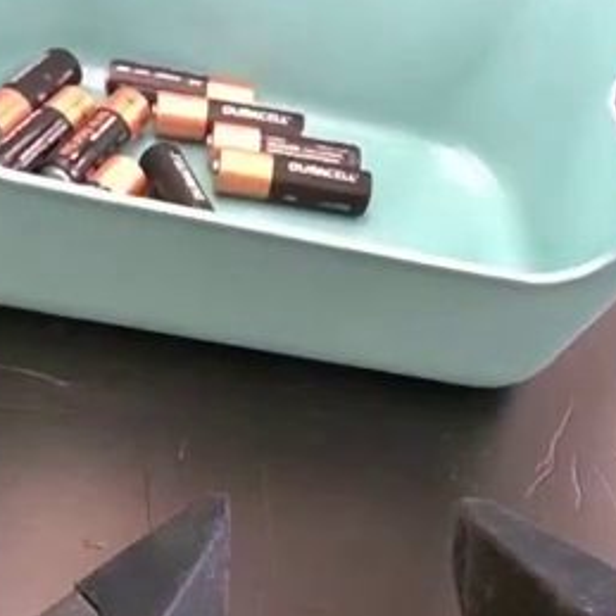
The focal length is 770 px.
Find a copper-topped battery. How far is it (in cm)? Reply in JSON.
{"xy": [186, 115], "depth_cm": 27.2}
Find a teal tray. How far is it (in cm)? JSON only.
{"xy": [455, 65], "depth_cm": 28.0}
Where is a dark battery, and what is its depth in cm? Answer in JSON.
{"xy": [181, 181], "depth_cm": 25.1}
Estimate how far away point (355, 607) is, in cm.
18.7
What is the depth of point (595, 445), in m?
0.223
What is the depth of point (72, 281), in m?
0.206
